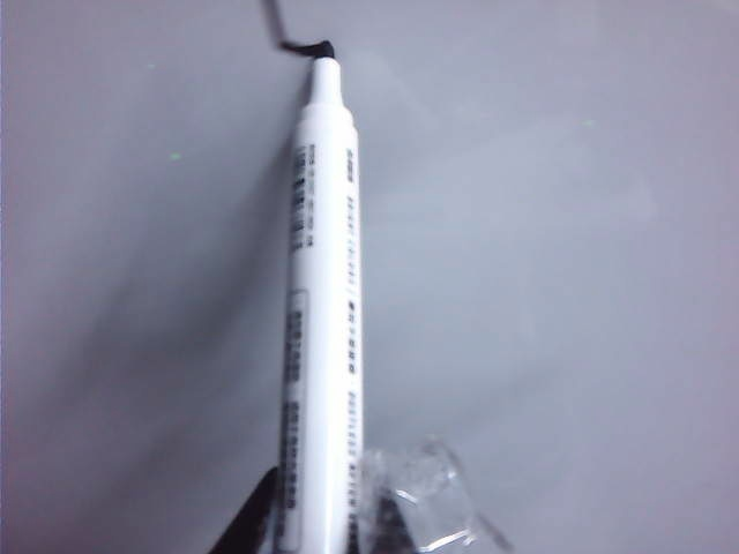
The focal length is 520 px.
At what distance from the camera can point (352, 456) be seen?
0.092 metres

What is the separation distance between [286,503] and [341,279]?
41mm

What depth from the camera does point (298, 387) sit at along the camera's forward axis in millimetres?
95

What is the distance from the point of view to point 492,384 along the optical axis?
0.188 m

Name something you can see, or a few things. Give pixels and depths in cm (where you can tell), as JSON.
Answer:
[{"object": "whiteboard", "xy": [555, 287]}, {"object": "marker pen", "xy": [321, 300], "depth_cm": 10.1}]

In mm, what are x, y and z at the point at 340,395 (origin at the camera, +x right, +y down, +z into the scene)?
(-7, 22, 95)

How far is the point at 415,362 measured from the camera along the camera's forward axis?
0.607 feet

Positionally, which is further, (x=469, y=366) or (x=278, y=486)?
(x=469, y=366)

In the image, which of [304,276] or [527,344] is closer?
[304,276]

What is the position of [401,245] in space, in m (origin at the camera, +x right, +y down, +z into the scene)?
(0.008, -0.009, 0.160)

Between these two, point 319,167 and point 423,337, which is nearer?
point 319,167

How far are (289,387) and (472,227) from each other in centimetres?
8.4

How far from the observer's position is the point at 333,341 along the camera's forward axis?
0.098m

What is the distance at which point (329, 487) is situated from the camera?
0.086 metres

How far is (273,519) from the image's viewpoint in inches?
3.30

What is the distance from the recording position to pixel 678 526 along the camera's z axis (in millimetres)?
227

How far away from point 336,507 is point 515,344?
109 mm

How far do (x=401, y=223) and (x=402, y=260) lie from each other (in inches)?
0.50
